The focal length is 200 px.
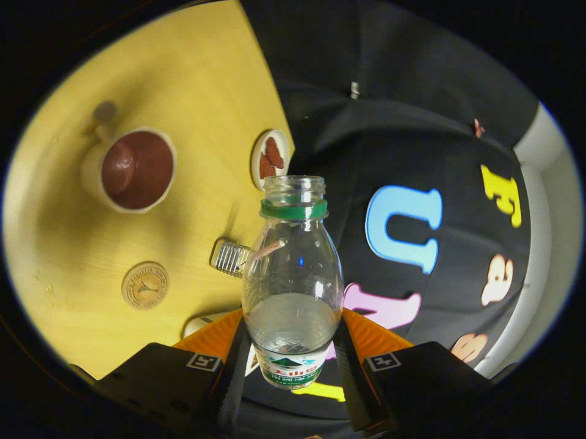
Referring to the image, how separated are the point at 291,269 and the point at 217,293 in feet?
1.400

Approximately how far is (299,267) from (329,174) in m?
0.717

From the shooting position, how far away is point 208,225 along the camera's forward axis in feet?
1.284

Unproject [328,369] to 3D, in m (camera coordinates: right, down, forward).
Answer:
(0.124, 0.599, 0.495)

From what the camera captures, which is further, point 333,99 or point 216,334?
point 333,99

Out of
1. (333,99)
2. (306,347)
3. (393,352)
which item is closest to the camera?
(393,352)

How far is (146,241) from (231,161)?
29.7cm

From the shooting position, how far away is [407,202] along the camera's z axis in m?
0.651

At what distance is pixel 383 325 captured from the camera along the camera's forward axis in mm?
526

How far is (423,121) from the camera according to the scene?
737mm

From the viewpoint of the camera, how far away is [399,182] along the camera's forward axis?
684 mm

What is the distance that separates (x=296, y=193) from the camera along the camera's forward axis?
89 millimetres

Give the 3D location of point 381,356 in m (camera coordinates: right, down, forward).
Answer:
(0.040, 0.070, 0.062)

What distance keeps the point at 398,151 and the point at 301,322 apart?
0.884 metres

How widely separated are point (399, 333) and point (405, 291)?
0.178 meters

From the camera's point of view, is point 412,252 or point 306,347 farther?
point 412,252

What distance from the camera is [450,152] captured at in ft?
2.256

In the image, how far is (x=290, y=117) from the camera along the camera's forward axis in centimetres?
90.4

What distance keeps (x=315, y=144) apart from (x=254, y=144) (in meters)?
0.411

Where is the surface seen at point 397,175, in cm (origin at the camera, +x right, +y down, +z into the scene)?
(41.1, -20.4, 69.6)

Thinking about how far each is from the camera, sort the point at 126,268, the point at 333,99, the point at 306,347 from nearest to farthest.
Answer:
the point at 306,347 < the point at 126,268 < the point at 333,99

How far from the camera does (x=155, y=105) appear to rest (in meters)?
0.193
